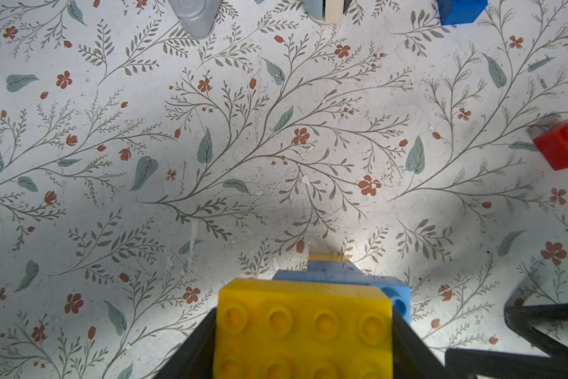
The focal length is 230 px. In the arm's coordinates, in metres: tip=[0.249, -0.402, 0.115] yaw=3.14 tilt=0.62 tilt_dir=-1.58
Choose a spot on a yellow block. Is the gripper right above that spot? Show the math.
Yellow block: at (303, 331)
Where the gripper would land: (299, 318)
Gap right in the picture ~ 0.002 m
Gap up in the picture ~ 0.002 m
Picture right, in the arm's axes = (cos(yaw), sin(yaw)) = (cos(3.14), sin(3.14)) = (-1.000, 0.002)
Picture up, in the arm's axes = (-sin(yaw), cos(yaw)) = (-0.002, -1.000)
Move = gap right * picture right + gap up * picture up = 0.002 * (-1.000, 0.002) + 0.002 * (-0.002, -1.000) = (-0.002, -0.002) m
Target = tip + move = (0.249, -0.402) + (-0.002, -0.002) = (0.247, -0.404) m
Distance to move = sqrt((-0.002)**2 + (-0.002)**2) = 0.003 m
Lined up (within 0.02 m)? 0.003 < 0.02, so yes
